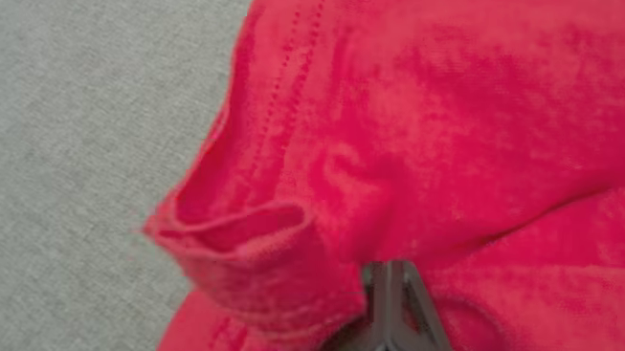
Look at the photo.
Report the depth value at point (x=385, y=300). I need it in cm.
8.4

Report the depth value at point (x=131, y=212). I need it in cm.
15.8

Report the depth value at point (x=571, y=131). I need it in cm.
9.4

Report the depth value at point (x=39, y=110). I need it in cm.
20.1

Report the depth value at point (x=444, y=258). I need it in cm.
9.8

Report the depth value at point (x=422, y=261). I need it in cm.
9.9

